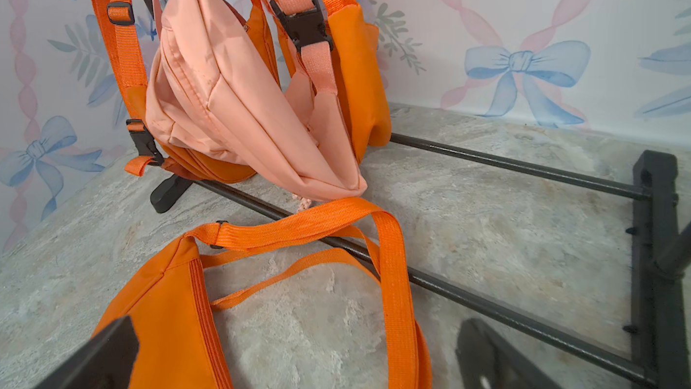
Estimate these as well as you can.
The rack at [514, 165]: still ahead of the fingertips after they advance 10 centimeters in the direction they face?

Yes.

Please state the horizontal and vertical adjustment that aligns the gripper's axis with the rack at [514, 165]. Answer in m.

The gripper should go 0.264 meters to the right and 0.112 meters down.

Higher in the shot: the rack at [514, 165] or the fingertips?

In the shot, the rack at [514, 165] appears higher than the fingertips.

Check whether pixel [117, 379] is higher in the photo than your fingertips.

No.

